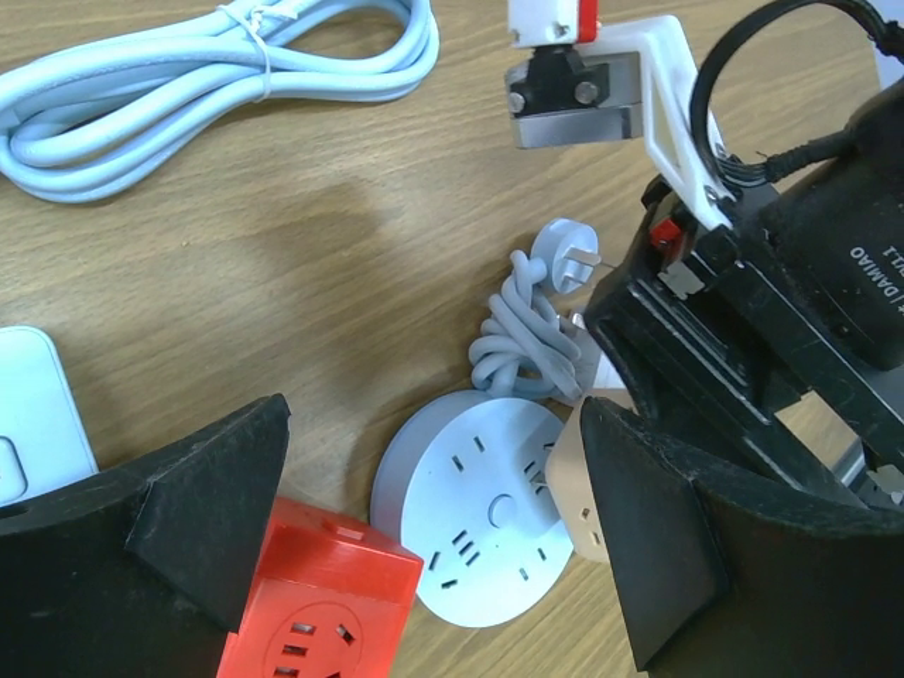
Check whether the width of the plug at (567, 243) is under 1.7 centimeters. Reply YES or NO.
NO
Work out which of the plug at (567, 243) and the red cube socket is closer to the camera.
It's the red cube socket.
